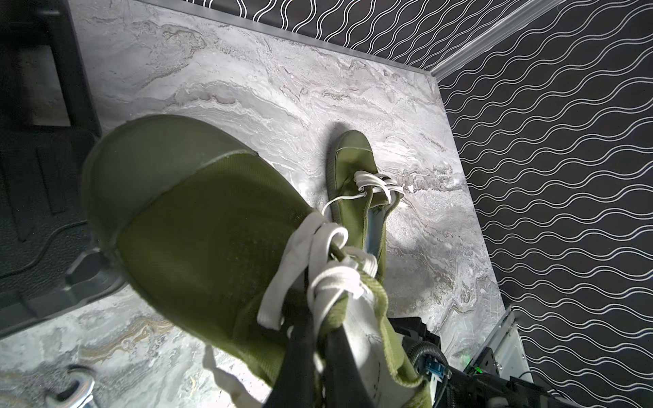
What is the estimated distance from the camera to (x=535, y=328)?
659 millimetres

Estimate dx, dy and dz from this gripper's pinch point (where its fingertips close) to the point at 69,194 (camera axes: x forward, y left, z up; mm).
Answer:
(74, 187, 49)

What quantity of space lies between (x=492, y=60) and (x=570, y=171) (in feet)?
1.149

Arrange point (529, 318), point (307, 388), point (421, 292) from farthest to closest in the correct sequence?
point (529, 318), point (421, 292), point (307, 388)

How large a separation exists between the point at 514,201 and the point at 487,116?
0.810 ft

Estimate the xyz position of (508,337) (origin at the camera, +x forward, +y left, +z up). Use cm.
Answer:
(64.9, -53.3, -38.2)

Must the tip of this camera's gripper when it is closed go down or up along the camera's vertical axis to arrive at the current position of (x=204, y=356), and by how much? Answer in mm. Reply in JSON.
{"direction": "down", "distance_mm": 120}

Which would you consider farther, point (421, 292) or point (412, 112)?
point (412, 112)

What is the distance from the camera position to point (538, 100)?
59.6 cm

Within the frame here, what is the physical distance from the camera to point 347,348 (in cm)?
7.1

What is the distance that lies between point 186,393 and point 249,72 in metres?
0.401

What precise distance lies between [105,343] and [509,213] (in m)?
0.890

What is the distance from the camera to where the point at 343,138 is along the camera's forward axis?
41.0 centimetres

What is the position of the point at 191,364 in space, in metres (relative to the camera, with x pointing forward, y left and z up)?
(0.251, 0.143, -0.176)

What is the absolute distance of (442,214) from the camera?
0.597 meters

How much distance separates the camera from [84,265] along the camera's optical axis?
166 mm

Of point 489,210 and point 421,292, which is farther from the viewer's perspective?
point 489,210

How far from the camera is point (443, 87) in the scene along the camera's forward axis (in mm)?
784

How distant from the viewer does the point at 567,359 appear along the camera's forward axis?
61.3 cm

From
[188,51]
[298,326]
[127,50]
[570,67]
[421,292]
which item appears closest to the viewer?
[298,326]

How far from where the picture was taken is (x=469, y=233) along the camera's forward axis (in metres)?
0.656

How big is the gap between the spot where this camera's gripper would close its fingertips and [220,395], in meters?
0.259

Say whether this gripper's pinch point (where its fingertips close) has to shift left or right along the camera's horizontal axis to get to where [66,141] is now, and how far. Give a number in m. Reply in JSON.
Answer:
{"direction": "left", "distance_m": 0.197}

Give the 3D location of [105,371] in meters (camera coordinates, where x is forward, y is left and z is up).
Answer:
(0.214, 0.202, -0.157)

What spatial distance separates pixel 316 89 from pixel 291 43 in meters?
0.088

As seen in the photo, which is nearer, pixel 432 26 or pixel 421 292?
pixel 421 292

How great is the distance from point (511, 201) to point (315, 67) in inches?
25.90
